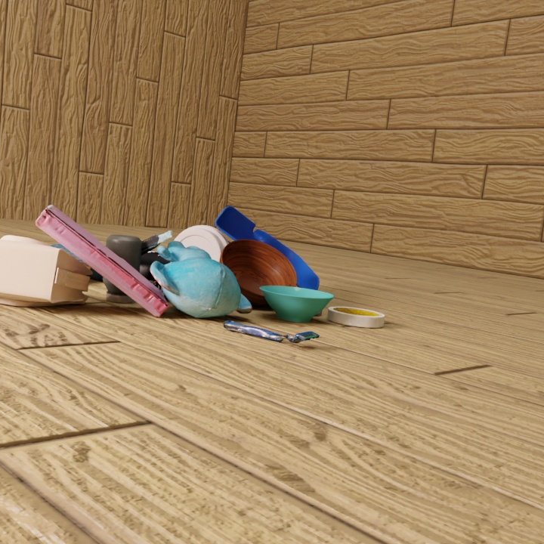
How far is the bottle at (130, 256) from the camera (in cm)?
115.0
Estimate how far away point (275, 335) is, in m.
0.946
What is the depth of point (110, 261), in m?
1.030
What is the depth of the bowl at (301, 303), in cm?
114.0
